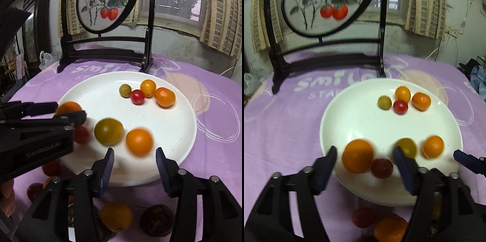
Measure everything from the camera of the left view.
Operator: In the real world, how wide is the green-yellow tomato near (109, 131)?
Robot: 1.6 inches
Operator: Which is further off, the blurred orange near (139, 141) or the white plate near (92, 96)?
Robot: the white plate
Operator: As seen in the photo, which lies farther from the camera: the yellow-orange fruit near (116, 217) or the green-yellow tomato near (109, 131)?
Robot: the green-yellow tomato
